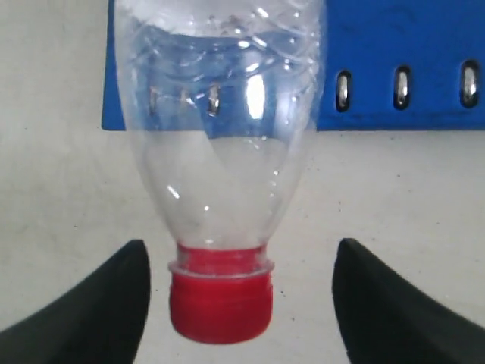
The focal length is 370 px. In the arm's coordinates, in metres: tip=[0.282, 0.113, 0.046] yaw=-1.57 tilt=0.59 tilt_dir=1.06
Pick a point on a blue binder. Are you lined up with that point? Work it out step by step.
Blue binder: pixel (430, 37)
Going straight down, the gripper lands at: (239, 266)
Gap right in the picture ≈ 0.049 m
Gap up in the picture ≈ 0.075 m
Picture right, in the arm's axes = (cos(yaw), sin(yaw)) = (cos(-1.57), sin(-1.57)) = (0.001, -1.000)
Picture up, in the arm's axes = (-sin(yaw), cos(yaw)) = (1.000, 0.001)
Move = gap right × picture right + gap up × picture up = 0.049 × (0.001, -1.000) + 0.075 × (1.000, 0.001) = (0.075, -0.049) m
Goal = tip + move = (0.282, 0.113) + (0.075, -0.049) = (0.357, 0.064) m
Length of the move = √(0.075² + (-0.049)²) = 0.090 m
Lined up (within 0.02 m)? 0.090 ≥ 0.02, so no
